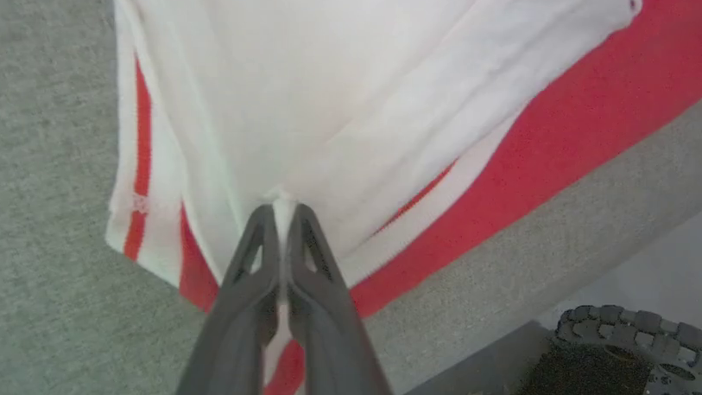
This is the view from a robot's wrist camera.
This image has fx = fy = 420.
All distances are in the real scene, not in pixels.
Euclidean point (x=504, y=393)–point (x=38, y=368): 54.4 cm
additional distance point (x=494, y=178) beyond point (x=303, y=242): 5.9 cm
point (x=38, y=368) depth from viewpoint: 9.5 cm
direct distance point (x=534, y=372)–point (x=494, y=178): 47.7 cm
